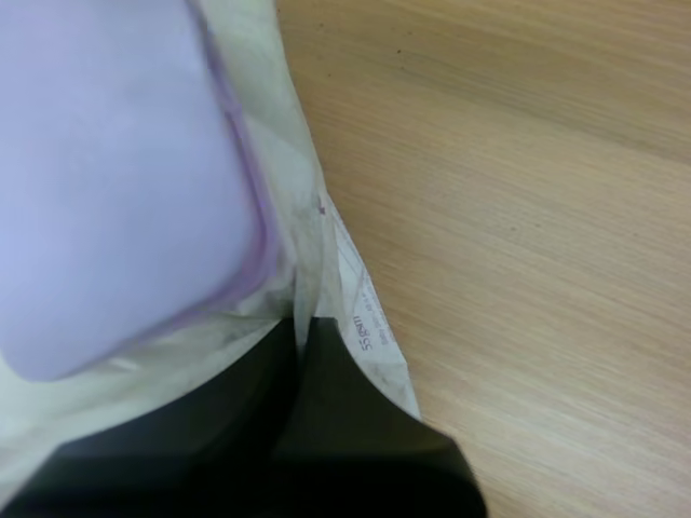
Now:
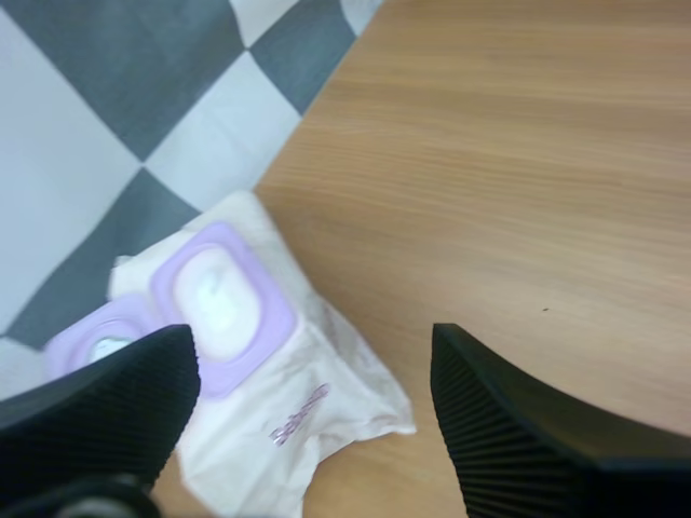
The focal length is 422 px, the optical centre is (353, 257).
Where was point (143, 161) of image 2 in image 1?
out of view
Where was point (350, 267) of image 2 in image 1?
[364, 104]
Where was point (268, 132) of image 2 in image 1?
out of view
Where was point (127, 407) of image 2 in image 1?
on the gripper
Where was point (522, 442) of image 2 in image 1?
on the gripper
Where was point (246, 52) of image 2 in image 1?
out of view
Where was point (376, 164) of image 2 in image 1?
out of view
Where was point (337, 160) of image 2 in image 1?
out of view
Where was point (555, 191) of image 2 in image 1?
out of view
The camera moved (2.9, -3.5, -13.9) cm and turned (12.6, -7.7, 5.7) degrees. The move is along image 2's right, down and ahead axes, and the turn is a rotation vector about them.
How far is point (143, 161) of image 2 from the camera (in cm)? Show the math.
Match in image 1: out of view, so can't triangulate
Depth by eye: about 32.1 cm
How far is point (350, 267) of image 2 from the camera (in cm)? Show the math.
Match in image 1: (364, 104)
Lens distortion: small
Corrected for the turn = (364, 104) rotated by (-12.6, 7.7, -5.7) degrees = (409, 199)
Disparity in y = 199 - 267 = -68 px
Pixels from centre = 199 - 257 = -58 px
Depth = (focal length * move down - pixels from centre * move ahead) / disparity = (422 * (-3.5) - (-58) * (-13.9)) / (-68) = (-1477 - 806.2) / (-68) = -2283.2 / (-68) = 33.6 cm
